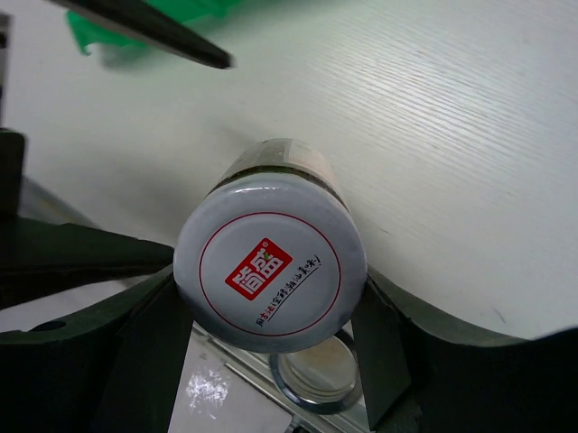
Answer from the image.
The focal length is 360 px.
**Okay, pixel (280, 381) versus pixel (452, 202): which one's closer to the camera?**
pixel (280, 381)

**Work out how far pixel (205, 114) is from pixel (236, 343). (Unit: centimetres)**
27.9 cm

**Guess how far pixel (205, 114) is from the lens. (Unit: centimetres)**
34.7 cm

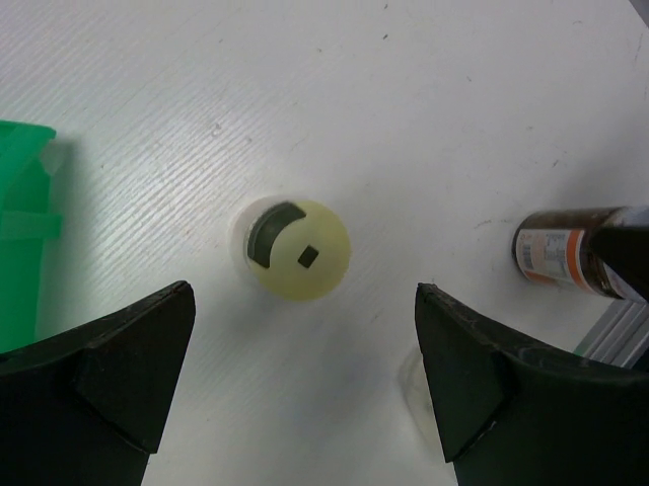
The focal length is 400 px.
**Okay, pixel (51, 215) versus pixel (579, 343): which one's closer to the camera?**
pixel (51, 215)

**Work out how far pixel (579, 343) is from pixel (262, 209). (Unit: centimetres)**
29.5 cm

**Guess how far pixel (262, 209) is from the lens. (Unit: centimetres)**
27.8 cm

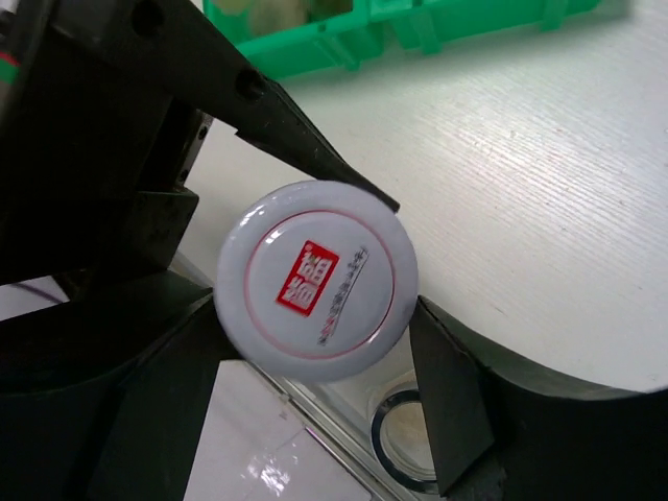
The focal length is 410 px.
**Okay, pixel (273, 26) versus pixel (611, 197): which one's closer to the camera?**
pixel (611, 197)

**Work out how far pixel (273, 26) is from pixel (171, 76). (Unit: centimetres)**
32.9 cm

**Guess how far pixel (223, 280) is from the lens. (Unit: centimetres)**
11.9 cm

